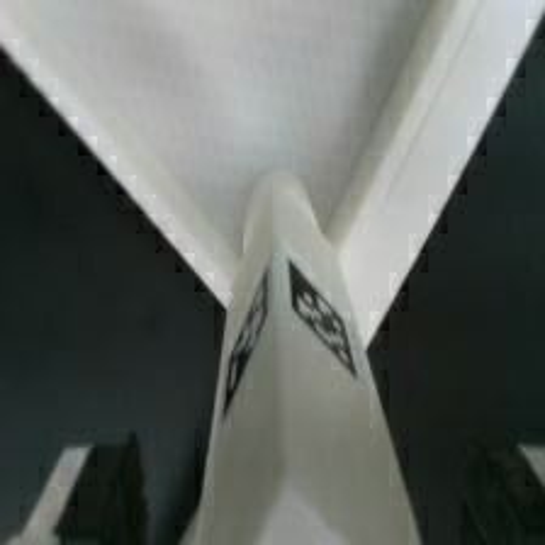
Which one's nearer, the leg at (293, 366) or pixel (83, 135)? the leg at (293, 366)
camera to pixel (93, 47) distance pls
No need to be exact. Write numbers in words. one hundred sixty-nine millimetres
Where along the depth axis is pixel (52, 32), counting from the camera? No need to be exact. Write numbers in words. one hundred sixty-seven millimetres
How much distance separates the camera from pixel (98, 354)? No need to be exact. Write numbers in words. one hundred ninety-eight millimetres
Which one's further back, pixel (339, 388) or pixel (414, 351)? pixel (414, 351)
